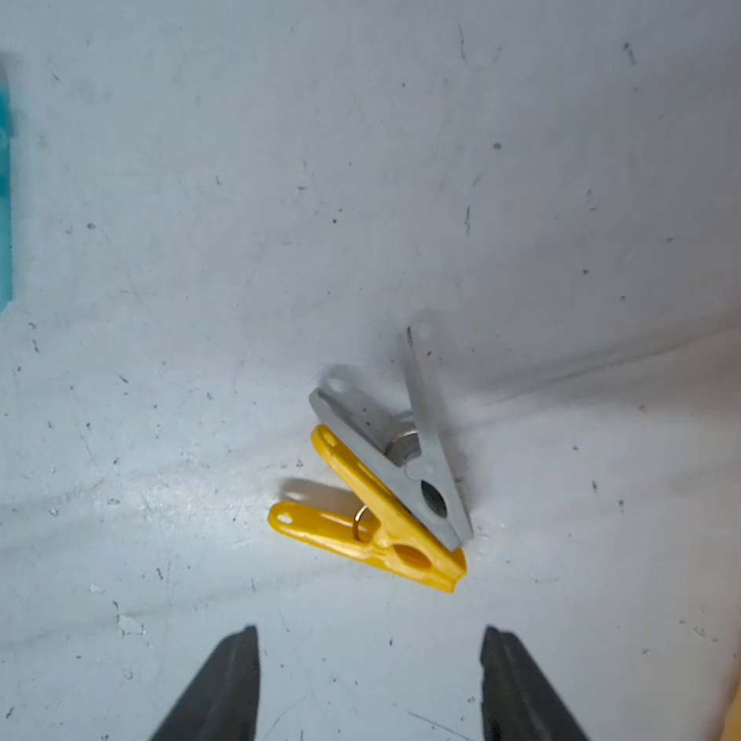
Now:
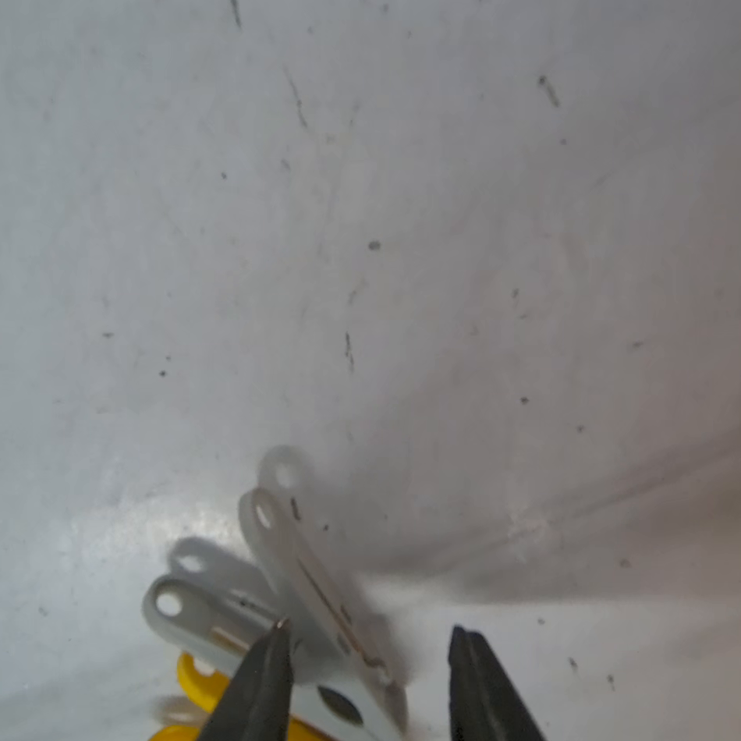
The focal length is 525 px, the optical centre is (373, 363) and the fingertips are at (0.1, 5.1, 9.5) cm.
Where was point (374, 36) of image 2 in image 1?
[518, 2]
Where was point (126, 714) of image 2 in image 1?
[253, 489]
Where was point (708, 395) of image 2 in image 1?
[714, 284]
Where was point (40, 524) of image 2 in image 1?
[223, 325]
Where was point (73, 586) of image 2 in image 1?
[236, 378]
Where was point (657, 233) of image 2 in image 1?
[690, 159]
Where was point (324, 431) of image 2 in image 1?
[440, 278]
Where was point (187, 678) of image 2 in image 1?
[320, 446]
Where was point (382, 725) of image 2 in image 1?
[460, 521]
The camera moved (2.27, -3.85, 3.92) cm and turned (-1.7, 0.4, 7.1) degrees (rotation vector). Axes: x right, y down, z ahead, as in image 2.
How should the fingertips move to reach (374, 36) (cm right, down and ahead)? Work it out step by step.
Same point in image 1: (518, 2)
Lens distortion: small
Without the rotation = (518, 2) rotated by (1.7, -0.4, -7.1) degrees = (470, -36)
Shift in x = 470 - 374 = 96 px
Pixels from centre = 470 - 373 = 97 px
Depth = (focal length * move right - pixels from centre * move ahead) / shift = (525 * 2.27 - 97 * 3.92) / 96 = (1191.75 - 380.24) / 96 = 811.51 / 96 = 8.5 cm
Right of the camera: about 0.0 cm
Down from the camera: about -4.9 cm
Offset = (right, down, depth) - fingertips = (0.0, -4.9, 8.5) - (0.1, 5.1, 9.5) = (-0.1, -10.0, -1.0) cm
Would closing now pinch that exact spot? no
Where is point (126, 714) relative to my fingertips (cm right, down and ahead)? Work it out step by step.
Same point in image 1: (253, 489)
Lens distortion: small
Without the rotation = (253, 489) rotated by (1.7, -0.4, -7.1) degrees = (265, 487)
Shift in y = 487 - 714 = -227 px
Pixels from centre = 487 - 363 = 124 px
Depth = (focal length * move down - pixels from centre * move ahead) / shift = (525 * (-3.85) - 124 * 3.92) / (-227) = (-2021.25 - 486.08) / (-227) = -2507.33 / (-227) = 11.0 cm
Right of the camera: about -5.2 cm
Down from the camera: about 6.8 cm
Offset = (right, down, depth) - fingertips = (-5.2, 6.8, 11.0) - (0.1, 5.1, 9.5) = (-5.3, 1.7, 1.5) cm
Would closing now pinch that exact spot? no
